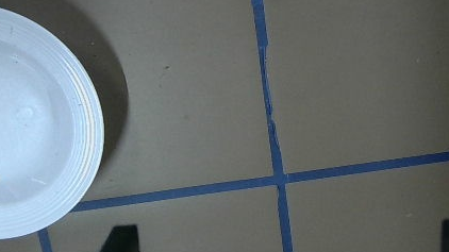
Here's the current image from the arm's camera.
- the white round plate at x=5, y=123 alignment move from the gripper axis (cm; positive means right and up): [-24.5, -4.2]
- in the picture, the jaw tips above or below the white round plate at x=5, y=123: below
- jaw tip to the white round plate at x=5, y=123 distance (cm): 39.4
